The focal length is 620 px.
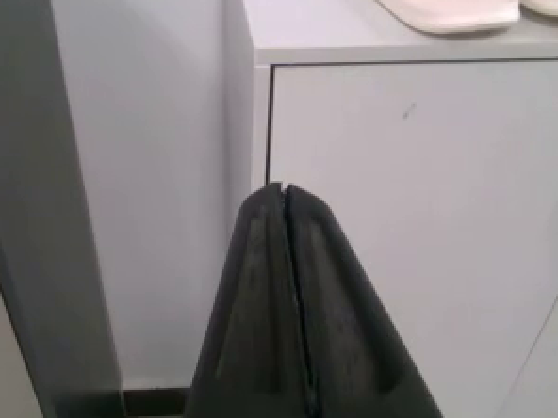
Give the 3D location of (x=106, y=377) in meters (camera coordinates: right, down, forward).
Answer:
(-0.221, 0.215, 0.763)

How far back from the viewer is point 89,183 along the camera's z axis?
0.684 m

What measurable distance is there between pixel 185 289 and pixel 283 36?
467 mm

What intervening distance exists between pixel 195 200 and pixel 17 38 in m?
0.288

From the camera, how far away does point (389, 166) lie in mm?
432

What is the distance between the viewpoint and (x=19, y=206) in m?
0.462

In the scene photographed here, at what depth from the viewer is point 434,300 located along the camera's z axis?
507mm

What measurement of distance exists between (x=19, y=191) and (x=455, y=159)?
1.061ft

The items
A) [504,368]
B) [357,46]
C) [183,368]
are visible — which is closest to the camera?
[357,46]

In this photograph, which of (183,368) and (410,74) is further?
(183,368)

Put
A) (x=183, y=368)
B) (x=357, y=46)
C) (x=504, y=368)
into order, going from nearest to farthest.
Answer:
(x=357, y=46) < (x=504, y=368) < (x=183, y=368)

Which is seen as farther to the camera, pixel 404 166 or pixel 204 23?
pixel 204 23

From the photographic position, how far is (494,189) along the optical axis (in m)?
0.455

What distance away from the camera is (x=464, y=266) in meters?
0.492

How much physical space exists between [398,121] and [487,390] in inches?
12.36

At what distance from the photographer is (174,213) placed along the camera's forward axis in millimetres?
718

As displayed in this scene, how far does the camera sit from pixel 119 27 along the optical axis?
60.4cm

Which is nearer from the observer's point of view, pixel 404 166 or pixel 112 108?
pixel 404 166

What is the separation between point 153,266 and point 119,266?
0.138 ft

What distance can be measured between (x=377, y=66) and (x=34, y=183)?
297mm

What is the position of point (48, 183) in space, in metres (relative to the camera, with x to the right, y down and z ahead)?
(-0.210, -0.023, 0.545)

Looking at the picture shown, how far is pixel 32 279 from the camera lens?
0.482m

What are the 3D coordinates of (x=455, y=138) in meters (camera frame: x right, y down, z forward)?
(0.118, -0.047, 0.428)
